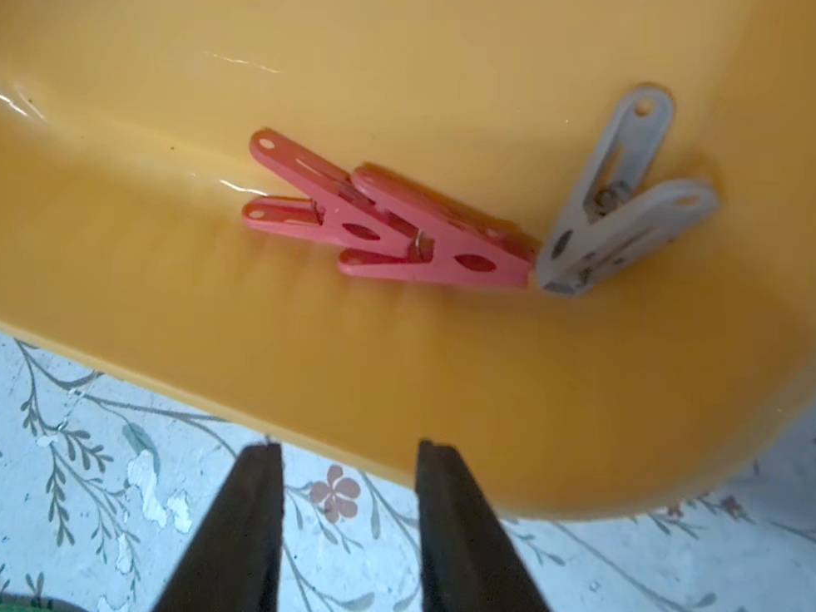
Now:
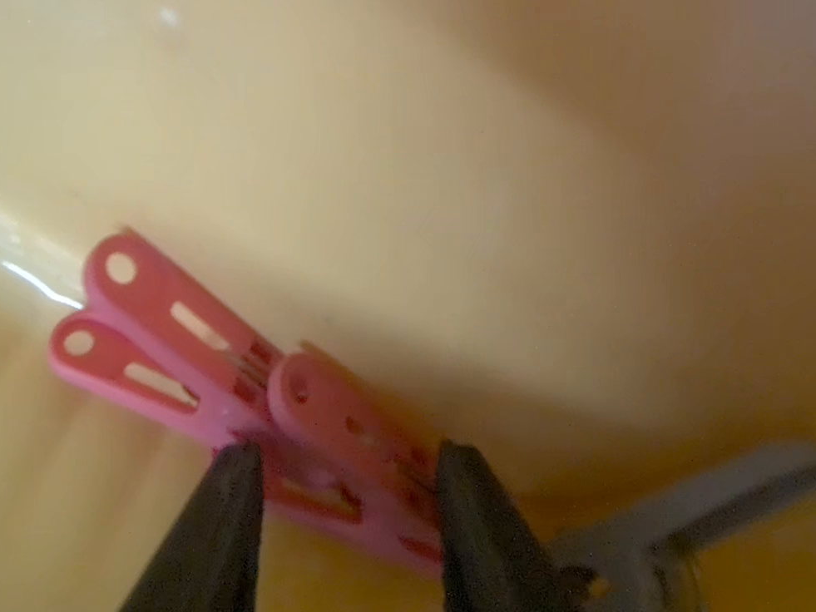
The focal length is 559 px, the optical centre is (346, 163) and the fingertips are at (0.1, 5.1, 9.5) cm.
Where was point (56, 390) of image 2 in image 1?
[248, 241]
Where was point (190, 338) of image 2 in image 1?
[309, 173]
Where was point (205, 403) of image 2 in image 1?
[326, 211]
